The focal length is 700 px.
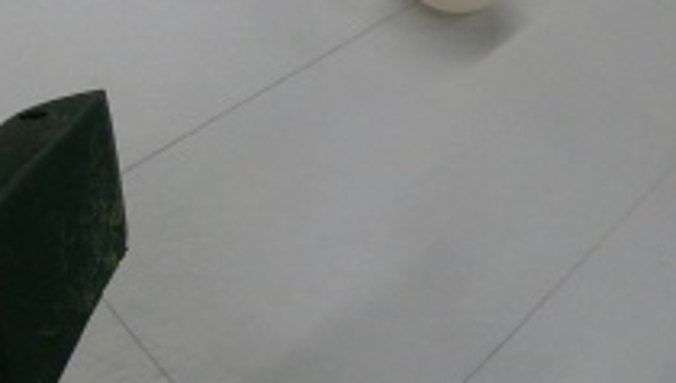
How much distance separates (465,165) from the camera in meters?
0.185

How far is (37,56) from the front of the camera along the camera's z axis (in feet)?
0.634

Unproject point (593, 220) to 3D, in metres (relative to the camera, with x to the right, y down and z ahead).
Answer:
(0.066, 0.007, 0.178)

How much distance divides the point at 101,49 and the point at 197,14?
0.030 metres

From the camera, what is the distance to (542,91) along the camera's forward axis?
20.4 centimetres

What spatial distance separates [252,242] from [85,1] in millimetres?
97

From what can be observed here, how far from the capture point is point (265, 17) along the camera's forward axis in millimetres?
211

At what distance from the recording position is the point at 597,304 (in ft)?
0.537

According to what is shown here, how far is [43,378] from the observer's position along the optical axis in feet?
0.260

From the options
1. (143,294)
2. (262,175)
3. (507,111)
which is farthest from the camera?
(507,111)

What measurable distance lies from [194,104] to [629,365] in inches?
4.95

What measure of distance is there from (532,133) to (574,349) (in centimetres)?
6.4

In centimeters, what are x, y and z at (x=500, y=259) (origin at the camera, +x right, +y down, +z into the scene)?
(3.9, 1.6, 16.8)

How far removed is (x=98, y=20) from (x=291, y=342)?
11.4 centimetres

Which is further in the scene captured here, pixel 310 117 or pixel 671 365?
pixel 310 117

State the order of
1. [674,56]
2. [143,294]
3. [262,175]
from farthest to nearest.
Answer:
1. [674,56]
2. [262,175]
3. [143,294]

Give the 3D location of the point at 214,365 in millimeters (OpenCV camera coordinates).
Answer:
(-26, 36, 146)

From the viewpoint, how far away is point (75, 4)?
0.678ft

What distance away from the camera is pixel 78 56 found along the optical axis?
0.194 m

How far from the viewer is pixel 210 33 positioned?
0.205 m

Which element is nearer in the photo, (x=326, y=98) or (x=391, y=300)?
(x=391, y=300)

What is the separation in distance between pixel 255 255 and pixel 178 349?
0.028 meters

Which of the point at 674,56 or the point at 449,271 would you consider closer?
the point at 449,271
